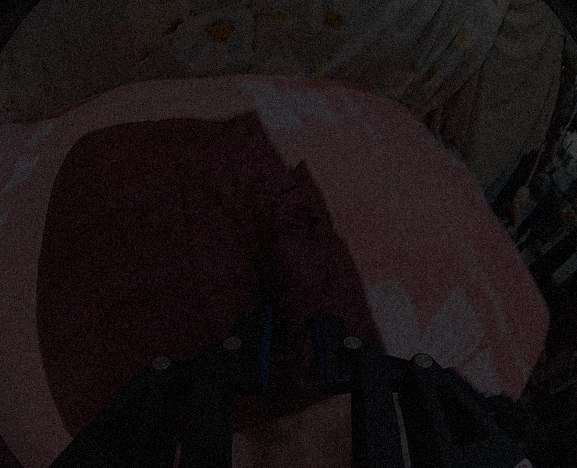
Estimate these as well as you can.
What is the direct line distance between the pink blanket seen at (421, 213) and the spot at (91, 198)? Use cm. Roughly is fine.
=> 44 cm.
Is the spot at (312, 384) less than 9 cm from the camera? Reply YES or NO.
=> NO.
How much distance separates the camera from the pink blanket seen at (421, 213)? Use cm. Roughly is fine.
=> 34 cm.
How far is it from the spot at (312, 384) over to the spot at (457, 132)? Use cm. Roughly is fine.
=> 102 cm.
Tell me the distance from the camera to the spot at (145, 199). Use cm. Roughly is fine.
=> 16 cm.
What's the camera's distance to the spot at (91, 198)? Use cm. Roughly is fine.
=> 15 cm.
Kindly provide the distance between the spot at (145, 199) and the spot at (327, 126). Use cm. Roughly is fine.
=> 40 cm.
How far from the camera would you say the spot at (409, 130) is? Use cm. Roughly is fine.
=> 60 cm.
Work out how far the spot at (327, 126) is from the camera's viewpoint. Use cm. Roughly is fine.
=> 45 cm.
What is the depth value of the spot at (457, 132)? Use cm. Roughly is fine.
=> 70 cm.
